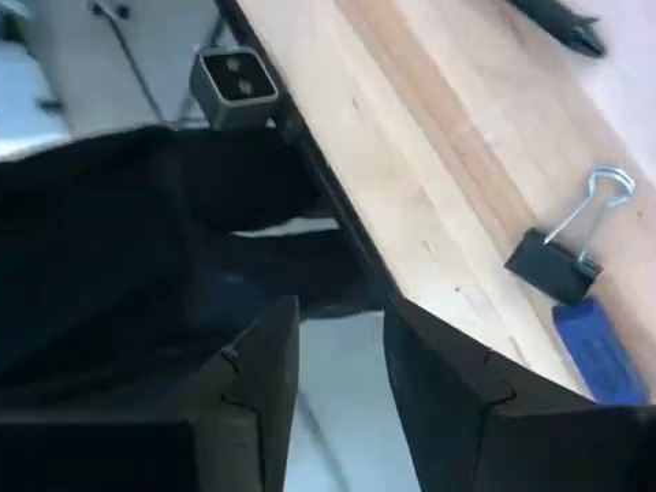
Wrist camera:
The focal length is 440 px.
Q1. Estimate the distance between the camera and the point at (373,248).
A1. 28.3 cm.

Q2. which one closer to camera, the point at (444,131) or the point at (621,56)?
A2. The point at (621,56).

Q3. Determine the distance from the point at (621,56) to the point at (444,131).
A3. 7.8 cm.

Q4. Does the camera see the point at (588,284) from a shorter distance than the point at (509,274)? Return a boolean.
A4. True

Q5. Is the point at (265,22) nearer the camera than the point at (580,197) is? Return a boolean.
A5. False

